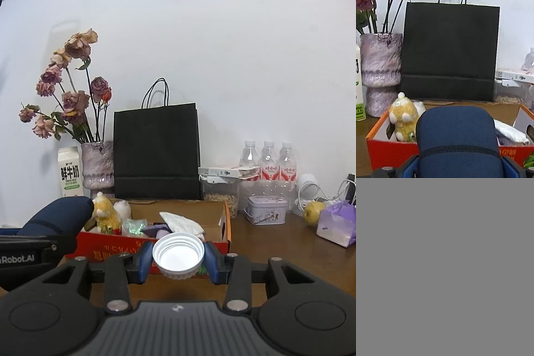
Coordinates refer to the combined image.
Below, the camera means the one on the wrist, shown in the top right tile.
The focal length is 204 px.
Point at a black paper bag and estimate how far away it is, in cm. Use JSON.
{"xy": [450, 53], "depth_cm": 51.7}
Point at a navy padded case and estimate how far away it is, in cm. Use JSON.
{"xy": [458, 146], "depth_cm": 13.6}
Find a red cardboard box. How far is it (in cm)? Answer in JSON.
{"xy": [517, 149], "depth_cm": 30.8}
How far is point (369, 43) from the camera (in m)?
0.474
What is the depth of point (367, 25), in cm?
46.9
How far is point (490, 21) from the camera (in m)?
0.488
